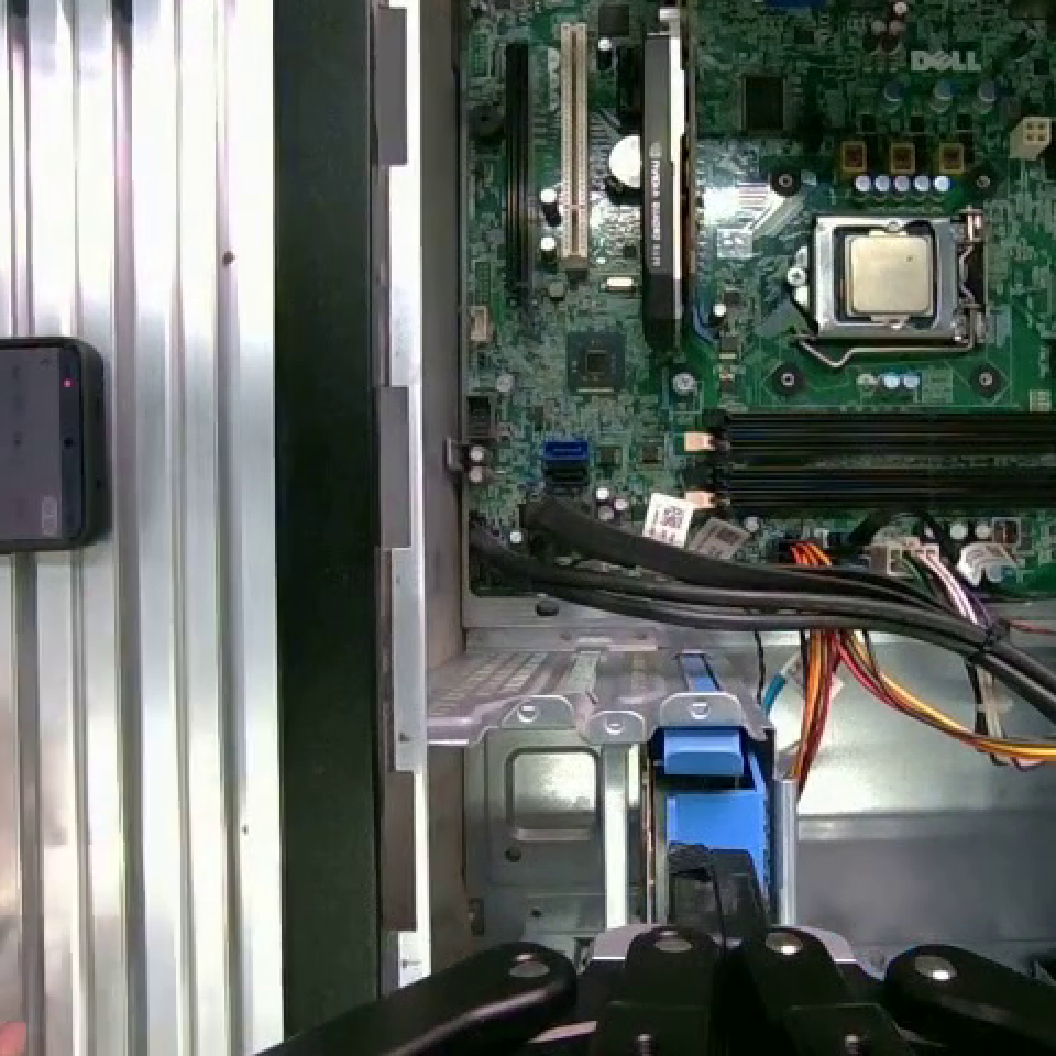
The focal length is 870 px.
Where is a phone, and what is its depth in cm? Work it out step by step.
Position in the image: (23, 441)
Opposite edges: (33, 337), (33, 551)
Span in the image = 551 - 337 = 214 px
Physical span: about 8.0 cm
Distance from the camera = focal length * physical span / span in the image = 870 * 8.0 / 214 = 32.5 cm
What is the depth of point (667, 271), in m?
0.26
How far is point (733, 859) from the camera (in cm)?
15.4
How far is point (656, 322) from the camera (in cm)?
26.3
